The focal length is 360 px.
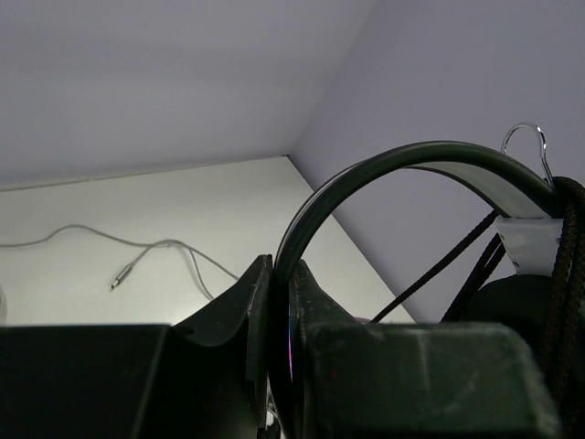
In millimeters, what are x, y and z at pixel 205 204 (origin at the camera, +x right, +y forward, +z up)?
(-201, 799, 45)

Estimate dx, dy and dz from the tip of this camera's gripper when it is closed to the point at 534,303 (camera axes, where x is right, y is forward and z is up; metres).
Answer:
(0.108, 0.001, -0.017)

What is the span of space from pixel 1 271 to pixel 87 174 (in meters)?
0.247

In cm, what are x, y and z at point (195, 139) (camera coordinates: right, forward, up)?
(-22.4, 80.1, 19.1)

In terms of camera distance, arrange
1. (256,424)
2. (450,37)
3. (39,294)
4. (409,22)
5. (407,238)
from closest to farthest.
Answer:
(256,424)
(39,294)
(450,37)
(409,22)
(407,238)

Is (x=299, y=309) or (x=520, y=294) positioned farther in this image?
(x=520, y=294)

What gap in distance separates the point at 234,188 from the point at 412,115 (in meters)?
0.441

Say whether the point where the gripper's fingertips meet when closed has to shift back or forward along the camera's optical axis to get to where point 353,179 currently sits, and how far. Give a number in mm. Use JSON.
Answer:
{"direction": "back", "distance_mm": 27}

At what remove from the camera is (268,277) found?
0.386 ft

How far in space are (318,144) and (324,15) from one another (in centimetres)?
33.2

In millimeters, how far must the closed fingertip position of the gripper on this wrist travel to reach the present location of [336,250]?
758

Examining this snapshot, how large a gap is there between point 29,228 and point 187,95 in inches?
14.33

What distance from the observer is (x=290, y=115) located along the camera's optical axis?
0.926 metres

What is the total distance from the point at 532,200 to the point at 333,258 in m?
0.732

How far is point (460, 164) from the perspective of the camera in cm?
14.4

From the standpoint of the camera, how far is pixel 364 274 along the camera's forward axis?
0.882 meters

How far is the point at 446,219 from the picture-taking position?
77.0cm

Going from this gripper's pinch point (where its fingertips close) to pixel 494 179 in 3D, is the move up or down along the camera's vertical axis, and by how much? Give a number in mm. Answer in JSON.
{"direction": "up", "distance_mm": 35}

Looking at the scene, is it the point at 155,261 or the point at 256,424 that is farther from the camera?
the point at 155,261

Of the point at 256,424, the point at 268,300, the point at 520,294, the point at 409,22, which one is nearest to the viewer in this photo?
the point at 256,424

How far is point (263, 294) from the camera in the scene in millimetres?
102

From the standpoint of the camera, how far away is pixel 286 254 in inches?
4.80

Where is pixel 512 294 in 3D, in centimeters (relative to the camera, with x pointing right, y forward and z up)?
(9.6, 15.6, -3.1)

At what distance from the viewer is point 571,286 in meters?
0.125

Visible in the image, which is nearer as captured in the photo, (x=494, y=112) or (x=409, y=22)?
(x=494, y=112)

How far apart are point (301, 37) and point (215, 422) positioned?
0.799 m

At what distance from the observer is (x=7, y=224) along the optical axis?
57.9 cm
